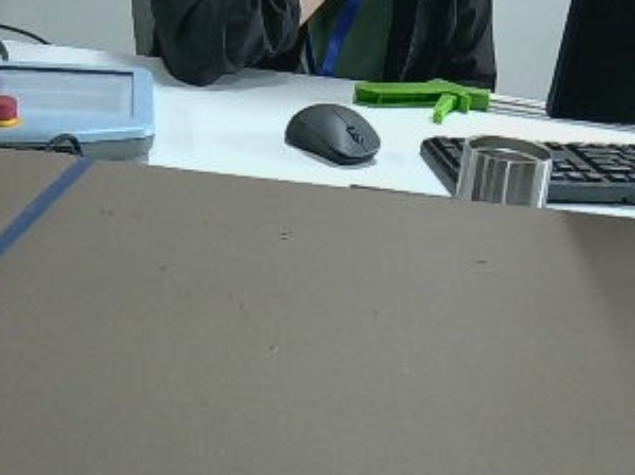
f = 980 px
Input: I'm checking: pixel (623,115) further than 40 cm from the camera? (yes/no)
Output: yes
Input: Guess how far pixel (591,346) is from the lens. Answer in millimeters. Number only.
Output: 418
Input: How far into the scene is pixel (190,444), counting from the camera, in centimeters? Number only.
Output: 33.2
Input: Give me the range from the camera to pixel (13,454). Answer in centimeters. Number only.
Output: 32.1
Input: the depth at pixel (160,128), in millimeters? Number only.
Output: 1001
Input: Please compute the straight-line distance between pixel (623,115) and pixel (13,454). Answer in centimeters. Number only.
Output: 45.8
